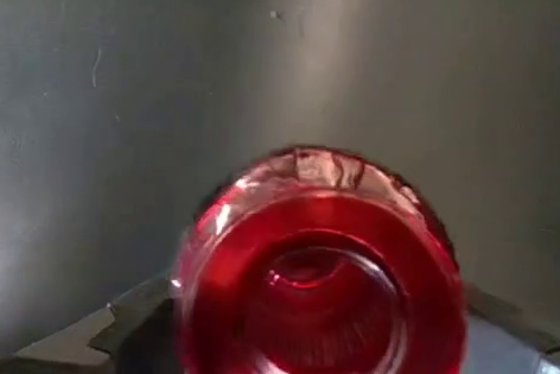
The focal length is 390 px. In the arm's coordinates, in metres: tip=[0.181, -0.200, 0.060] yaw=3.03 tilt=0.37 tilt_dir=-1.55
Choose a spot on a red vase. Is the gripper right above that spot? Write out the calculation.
Red vase: at (319, 291)
Where the gripper would land: (307, 279)
Error right in the image ≈ 0.002 m
Error up in the image ≈ 0.001 m
Image right, in the arm's axes = (cos(yaw), sin(yaw)) = (cos(3.03), sin(3.03)) = (-0.994, 0.111)
Image up, in the arm's axes = (-sin(yaw), cos(yaw)) = (-0.111, -0.994)
Move = error right × image right + error up × image up = 0.002 × (-0.994, 0.111) + 0.001 × (-0.111, -0.994) = (-0.002, -0.001) m
New position = tip + move = (0.181, -0.200) + (-0.002, -0.001) = (0.179, -0.201) m
Length of the move = √((-0.002)² + (-0.001)²) = 0.002 m
Lined up (within 0.02 m)? 0.002 < 0.02, so yes
